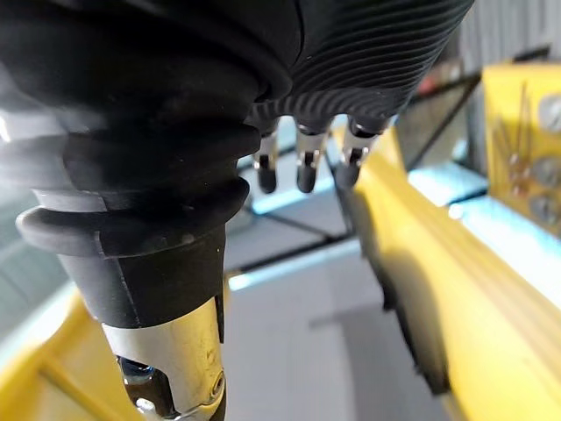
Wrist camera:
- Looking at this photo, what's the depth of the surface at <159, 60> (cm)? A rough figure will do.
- 5 centimetres
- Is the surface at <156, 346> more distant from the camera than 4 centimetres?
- Yes
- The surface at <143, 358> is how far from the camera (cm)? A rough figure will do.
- 9 centimetres
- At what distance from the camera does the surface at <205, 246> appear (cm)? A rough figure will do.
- 7 centimetres
